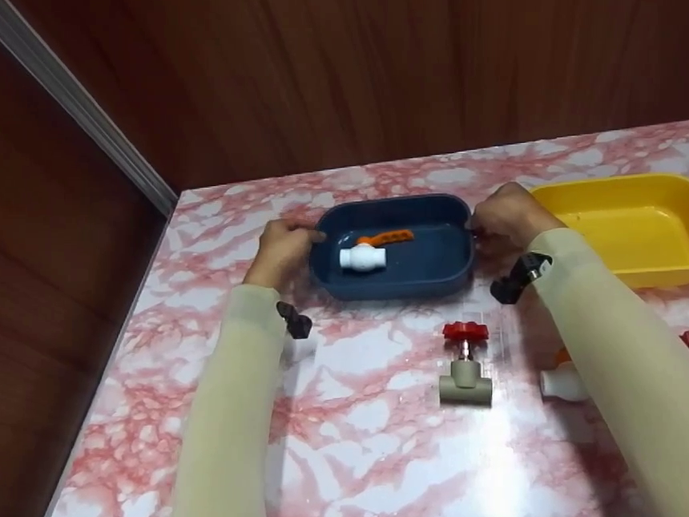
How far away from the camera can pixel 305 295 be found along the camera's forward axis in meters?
0.69

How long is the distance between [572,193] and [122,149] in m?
0.79

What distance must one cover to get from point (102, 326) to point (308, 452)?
49.2cm

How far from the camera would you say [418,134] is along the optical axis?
0.77m

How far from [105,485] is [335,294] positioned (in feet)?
1.34

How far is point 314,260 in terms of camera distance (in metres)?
0.69

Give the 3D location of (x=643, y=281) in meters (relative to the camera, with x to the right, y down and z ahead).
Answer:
(0.405, 0.031, 0.543)

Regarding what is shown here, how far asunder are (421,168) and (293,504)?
22.90 inches

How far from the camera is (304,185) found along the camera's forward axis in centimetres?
84.7

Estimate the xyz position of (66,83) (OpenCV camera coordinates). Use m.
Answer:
(-0.450, -0.284, 0.728)

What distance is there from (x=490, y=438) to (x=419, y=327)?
17.3 cm

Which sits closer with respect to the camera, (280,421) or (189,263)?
(280,421)

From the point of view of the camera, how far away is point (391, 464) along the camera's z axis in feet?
1.67

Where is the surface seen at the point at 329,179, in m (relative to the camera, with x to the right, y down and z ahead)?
(-0.029, -0.157, 0.844)

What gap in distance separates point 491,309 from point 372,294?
0.584ft

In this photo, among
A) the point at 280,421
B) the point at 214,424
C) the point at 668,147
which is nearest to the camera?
the point at 214,424

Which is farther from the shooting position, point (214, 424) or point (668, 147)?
point (668, 147)

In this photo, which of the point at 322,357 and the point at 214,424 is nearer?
the point at 214,424

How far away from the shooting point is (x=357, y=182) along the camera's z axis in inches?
32.02

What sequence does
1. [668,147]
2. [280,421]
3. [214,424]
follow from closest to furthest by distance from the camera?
1. [214,424]
2. [280,421]
3. [668,147]

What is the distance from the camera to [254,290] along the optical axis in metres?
0.53

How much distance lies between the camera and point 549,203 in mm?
610

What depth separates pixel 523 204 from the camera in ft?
1.56
